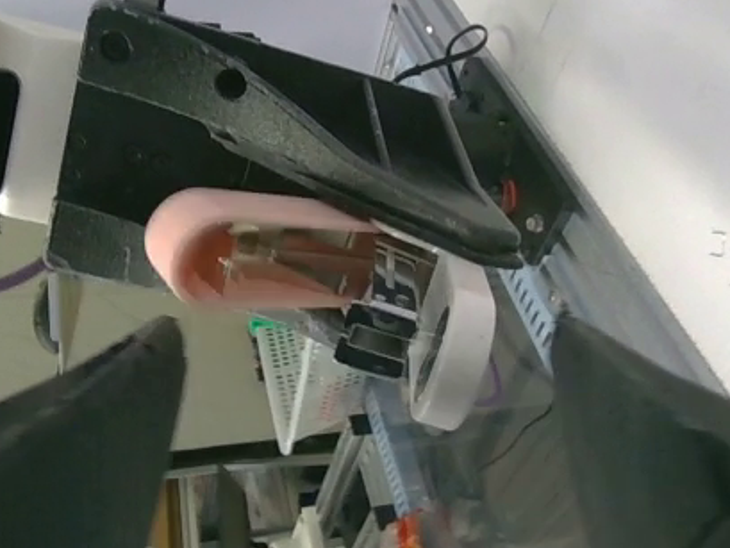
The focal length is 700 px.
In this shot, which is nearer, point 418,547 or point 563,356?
point 563,356

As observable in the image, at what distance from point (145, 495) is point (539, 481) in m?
0.474

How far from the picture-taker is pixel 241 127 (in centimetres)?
17.3

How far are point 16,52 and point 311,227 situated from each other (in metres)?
0.113

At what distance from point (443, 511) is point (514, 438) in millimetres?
178

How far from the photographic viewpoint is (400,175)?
0.168 metres

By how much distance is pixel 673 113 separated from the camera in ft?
1.273

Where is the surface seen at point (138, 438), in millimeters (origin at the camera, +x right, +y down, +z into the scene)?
(-36, 26, 110)

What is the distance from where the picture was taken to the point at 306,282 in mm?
162

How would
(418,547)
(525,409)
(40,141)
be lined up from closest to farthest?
(40,141) < (525,409) < (418,547)

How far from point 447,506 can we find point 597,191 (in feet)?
1.252

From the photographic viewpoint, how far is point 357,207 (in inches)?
6.33

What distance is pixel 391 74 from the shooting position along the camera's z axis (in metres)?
0.794

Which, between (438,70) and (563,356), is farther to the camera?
(438,70)

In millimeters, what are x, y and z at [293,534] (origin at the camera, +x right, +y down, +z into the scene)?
(-110, 402, 1094)

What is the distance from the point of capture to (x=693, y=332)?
382 mm

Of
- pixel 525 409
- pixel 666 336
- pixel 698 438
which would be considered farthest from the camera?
pixel 525 409

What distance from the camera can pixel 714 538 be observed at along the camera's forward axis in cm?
7.4

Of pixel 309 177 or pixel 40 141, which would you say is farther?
pixel 40 141

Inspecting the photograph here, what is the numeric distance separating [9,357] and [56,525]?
2.681 meters

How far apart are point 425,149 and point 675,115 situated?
25.4 cm

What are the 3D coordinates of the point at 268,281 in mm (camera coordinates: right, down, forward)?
(-22, 1, 158)

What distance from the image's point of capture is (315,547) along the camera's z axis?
104.4cm
